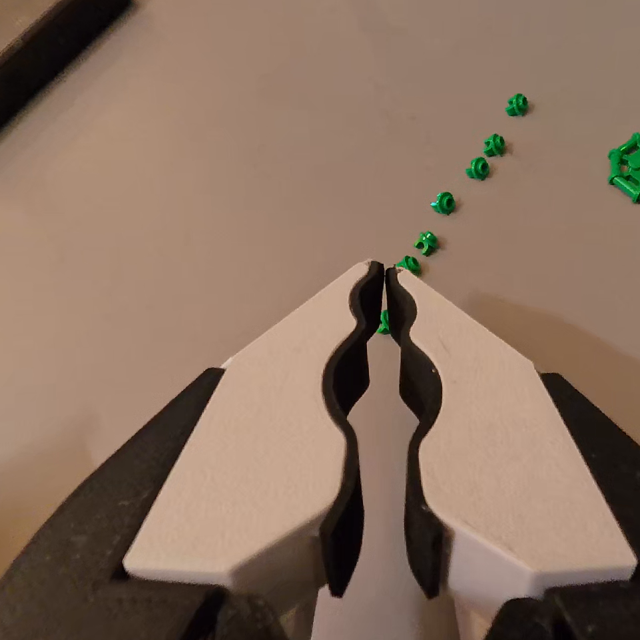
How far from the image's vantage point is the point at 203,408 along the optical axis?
91 mm

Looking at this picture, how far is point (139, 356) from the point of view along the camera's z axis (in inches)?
8.19

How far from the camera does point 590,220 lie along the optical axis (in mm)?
173

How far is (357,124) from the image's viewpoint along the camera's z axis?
0.734 ft

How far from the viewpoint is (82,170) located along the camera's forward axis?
0.860 feet

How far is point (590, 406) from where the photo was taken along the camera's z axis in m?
0.083

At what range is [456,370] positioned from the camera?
94mm

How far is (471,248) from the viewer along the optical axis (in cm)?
18.4

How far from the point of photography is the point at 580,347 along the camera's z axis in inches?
6.18
